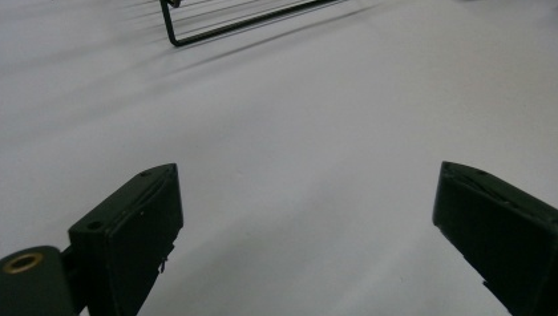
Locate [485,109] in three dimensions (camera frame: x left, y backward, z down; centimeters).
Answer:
(-15.0, -20.8, -3.5)

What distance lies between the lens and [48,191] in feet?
0.450

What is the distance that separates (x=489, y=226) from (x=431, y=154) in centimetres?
11.7

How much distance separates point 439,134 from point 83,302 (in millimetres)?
199

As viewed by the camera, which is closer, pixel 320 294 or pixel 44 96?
pixel 320 294

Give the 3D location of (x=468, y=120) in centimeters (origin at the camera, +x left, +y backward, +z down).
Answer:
(-13.1, -19.9, -2.6)

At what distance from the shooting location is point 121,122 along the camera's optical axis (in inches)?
6.54

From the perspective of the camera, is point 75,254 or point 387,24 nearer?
point 75,254

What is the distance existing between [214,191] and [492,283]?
0.115 m

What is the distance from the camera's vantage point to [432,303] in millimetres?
125

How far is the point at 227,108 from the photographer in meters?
0.182

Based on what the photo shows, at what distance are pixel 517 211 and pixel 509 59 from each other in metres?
0.263

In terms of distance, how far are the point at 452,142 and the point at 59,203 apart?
223mm

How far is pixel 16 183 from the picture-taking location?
13.8cm

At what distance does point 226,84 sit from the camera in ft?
0.639

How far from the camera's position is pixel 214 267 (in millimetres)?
125

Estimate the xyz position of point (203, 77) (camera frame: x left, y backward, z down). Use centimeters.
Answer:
(5.1, -19.6, -5.5)

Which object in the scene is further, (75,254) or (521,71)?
(521,71)

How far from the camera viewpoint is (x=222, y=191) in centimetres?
14.7

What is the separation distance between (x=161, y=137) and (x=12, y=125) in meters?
0.081

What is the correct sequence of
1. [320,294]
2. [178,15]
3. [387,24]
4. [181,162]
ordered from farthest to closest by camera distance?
[387,24]
[178,15]
[181,162]
[320,294]

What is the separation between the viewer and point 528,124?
204 mm

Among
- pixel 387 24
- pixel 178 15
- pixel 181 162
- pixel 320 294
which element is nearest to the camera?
pixel 320 294
